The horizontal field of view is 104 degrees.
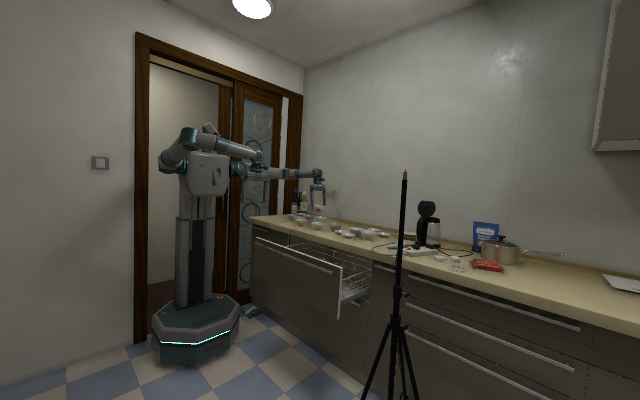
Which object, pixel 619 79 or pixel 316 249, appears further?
pixel 316 249

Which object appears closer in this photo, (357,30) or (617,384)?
(617,384)

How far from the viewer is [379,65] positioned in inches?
82.91

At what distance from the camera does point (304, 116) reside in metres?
2.748

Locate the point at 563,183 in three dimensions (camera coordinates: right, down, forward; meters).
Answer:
(1.299, -0.088, 1.349)

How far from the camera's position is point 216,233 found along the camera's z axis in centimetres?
230.2

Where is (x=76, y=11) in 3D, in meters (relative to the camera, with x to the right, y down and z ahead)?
(-1.427, -1.104, 1.482)

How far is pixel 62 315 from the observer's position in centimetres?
156.3

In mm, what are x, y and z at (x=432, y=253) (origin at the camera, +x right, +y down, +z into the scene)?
(639, 304, 1437)

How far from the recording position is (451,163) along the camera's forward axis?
1731mm

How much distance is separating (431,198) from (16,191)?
250.6 cm

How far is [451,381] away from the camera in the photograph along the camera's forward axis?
47.57 inches

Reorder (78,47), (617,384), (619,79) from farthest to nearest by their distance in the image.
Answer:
(78,47), (619,79), (617,384)

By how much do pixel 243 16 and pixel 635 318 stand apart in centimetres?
261.1

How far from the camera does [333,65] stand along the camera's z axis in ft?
8.049

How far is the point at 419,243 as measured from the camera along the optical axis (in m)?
1.633

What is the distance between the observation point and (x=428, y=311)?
1251mm

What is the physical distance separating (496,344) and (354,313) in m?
0.753

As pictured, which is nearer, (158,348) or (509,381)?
(509,381)

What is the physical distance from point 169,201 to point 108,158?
1.330 metres

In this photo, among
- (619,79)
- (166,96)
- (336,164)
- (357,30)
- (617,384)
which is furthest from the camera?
(166,96)

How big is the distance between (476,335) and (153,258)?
10.093 ft

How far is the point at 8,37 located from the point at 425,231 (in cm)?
253.5
